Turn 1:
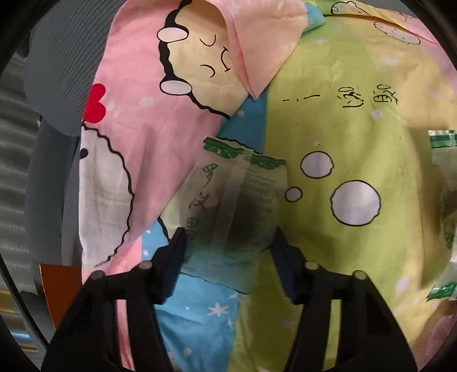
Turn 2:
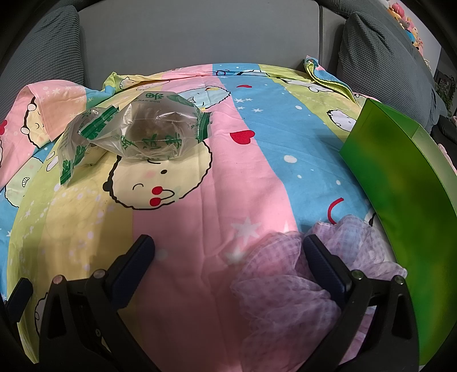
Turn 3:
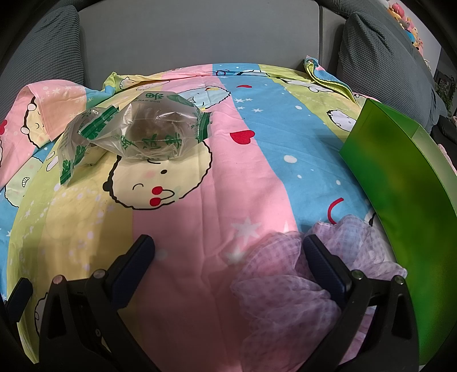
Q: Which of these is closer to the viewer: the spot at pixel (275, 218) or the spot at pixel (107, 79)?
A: The spot at pixel (275, 218)
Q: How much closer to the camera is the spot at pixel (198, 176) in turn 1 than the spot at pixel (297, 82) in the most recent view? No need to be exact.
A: 0.23 m
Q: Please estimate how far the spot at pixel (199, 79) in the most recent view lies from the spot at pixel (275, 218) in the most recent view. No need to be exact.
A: 0.33 m
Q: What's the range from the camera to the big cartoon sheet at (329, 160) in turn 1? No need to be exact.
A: 0.11 m
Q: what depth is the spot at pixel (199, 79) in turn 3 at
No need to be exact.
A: 0.31 m
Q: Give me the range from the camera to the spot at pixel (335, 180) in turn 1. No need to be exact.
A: 0.10 m
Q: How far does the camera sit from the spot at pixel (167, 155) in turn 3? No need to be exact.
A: 0.14 m
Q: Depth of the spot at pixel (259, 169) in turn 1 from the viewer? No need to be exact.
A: 0.11 m
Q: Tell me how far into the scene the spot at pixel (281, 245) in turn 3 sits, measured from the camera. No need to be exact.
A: 0.10 m
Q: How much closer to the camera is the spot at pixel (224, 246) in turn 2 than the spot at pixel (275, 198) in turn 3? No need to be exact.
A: 0.02 m
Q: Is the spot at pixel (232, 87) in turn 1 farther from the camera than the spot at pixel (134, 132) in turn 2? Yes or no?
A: Yes
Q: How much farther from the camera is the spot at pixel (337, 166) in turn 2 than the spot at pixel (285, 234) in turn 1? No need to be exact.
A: 0.04 m
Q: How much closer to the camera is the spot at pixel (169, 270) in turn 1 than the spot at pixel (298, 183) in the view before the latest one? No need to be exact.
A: 0.06 m
